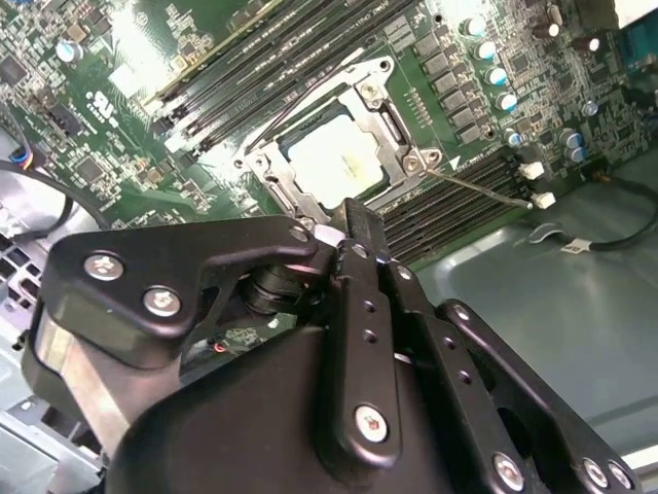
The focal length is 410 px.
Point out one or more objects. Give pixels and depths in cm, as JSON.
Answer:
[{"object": "cpu", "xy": [339, 154], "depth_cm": 22.3}]

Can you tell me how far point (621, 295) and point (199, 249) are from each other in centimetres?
18.1

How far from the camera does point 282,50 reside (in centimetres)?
20.2

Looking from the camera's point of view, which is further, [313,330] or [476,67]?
[476,67]

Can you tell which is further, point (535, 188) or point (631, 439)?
point (535, 188)

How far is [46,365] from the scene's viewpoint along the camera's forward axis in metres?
0.074

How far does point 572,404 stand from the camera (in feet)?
0.499

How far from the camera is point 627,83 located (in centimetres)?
20.9

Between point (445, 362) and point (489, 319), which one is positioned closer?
point (445, 362)

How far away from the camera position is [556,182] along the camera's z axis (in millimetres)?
239

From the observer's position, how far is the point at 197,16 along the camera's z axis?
197 mm

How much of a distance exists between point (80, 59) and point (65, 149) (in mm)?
52

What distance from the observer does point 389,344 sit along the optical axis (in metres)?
0.084

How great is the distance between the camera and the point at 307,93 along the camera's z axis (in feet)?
0.698

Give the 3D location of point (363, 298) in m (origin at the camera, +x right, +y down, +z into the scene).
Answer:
(0.008, 0.013, 0.095)

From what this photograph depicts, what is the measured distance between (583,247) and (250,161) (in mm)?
182

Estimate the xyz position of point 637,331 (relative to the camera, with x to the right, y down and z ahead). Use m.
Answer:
(0.124, 0.035, 0.160)

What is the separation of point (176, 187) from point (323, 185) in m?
0.088
